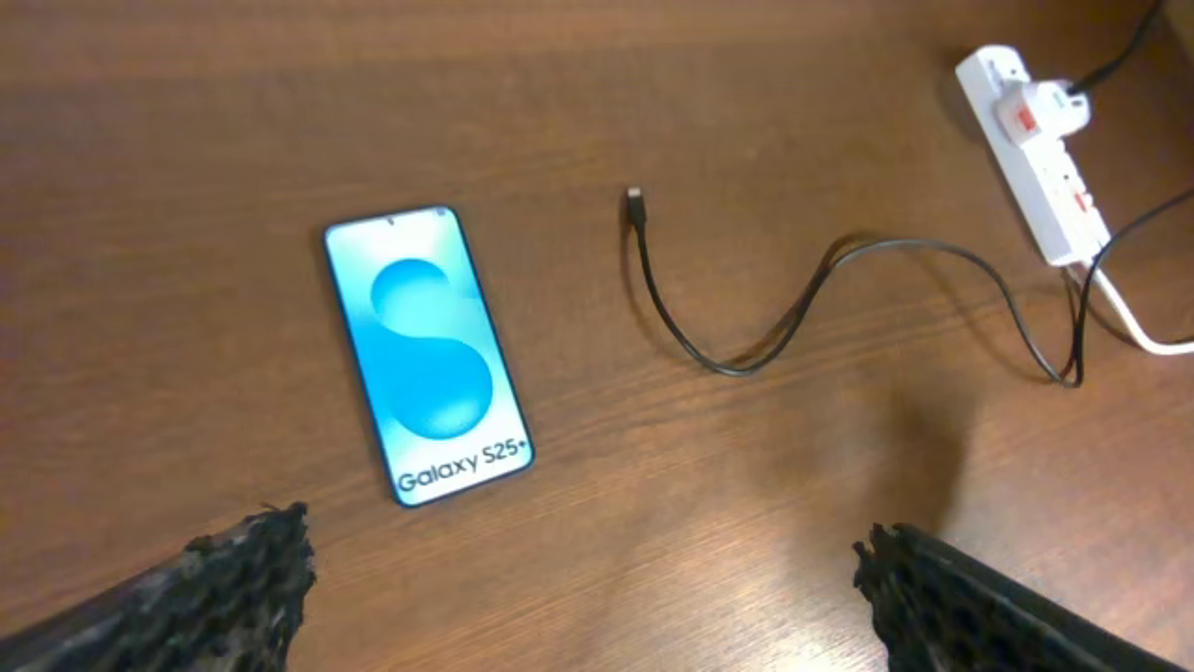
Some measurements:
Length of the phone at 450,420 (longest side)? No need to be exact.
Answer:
6 inches
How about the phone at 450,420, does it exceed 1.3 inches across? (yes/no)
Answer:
yes
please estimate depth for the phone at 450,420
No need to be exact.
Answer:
13 inches
